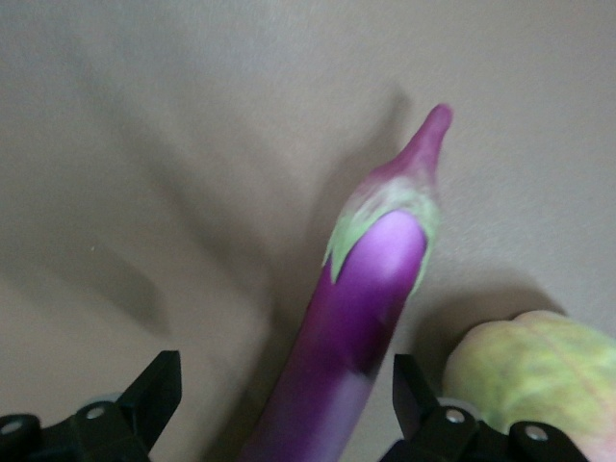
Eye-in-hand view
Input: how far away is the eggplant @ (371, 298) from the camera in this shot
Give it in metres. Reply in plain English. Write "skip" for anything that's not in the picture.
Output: About 0.133 metres from the camera.
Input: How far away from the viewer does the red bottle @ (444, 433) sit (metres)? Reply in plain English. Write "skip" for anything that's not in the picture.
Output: skip
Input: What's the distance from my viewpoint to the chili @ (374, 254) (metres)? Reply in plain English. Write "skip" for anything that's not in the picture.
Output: skip
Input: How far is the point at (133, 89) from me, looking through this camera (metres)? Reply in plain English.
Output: Around 0.147 metres.
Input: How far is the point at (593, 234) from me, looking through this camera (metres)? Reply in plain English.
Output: The point at (593, 234) sits about 0.167 metres away.
